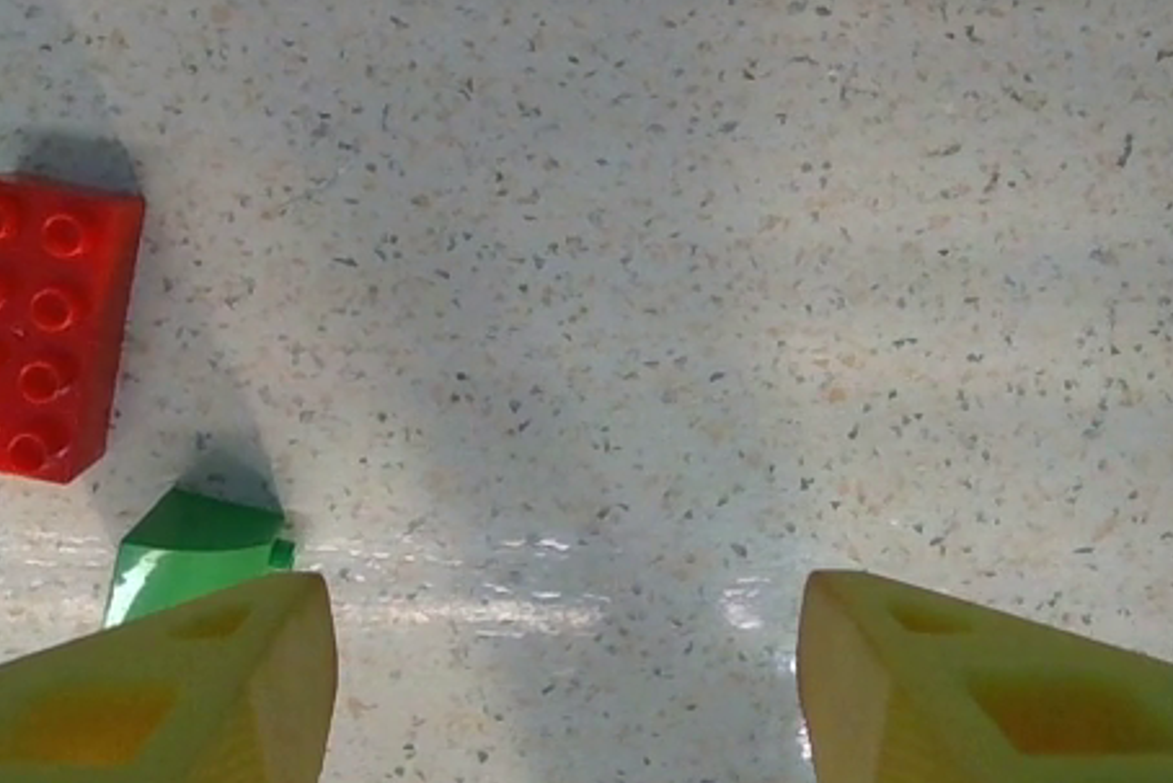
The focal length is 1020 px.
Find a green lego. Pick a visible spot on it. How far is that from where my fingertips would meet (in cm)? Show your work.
Where the fingertips would meet: at (566, 623), depth ≈ 9.3 cm
Green lego: at (200, 546), depth ≈ 21.6 cm
Forward = object depth − fingertip depth = 21.6 − 9.3 = 12.3 cm
Right of the fingertips ≈ -7.7 cm
Down from the fingertips ≈ 2.9 cm
Total distance = √(forward² + right² + down²) = √(12.3² + (-7.7)² + 2.9²) = 14.8 cm
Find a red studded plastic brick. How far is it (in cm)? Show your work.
Location: (45, 251)
Edge pixels: (10, 474), (58, 183)
Size in the image = √((58 − 10)² + (474 − 183)²) = 295 px
Actual size ≈ 6.3 cm
Distance = focal length × actual size ÷ size in the image = 1020 × 6.3 ÷ 295 = 21.8 cm
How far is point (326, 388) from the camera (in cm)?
23.9
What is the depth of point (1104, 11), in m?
0.235
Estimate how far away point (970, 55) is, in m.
0.235
